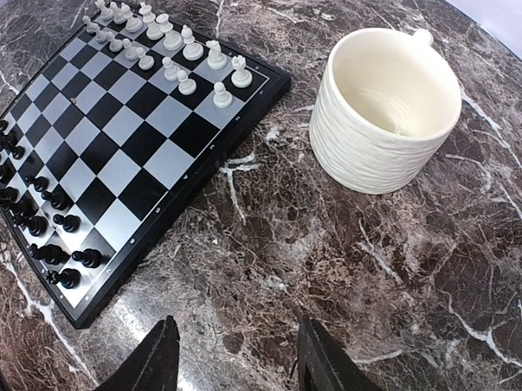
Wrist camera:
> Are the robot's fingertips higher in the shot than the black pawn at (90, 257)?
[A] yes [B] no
B
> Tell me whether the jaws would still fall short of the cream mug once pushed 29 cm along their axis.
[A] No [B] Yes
A
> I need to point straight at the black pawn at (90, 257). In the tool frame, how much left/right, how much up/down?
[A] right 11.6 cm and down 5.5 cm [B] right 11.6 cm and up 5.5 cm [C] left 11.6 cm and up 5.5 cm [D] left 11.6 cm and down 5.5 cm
D
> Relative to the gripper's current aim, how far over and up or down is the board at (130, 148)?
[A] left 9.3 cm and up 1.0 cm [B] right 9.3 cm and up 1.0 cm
A
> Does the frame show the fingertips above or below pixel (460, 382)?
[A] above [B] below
A
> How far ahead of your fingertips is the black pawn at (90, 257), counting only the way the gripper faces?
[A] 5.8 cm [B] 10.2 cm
B
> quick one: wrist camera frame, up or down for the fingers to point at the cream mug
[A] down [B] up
B
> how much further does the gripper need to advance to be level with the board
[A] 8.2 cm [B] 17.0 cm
B
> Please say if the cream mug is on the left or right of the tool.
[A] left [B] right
B
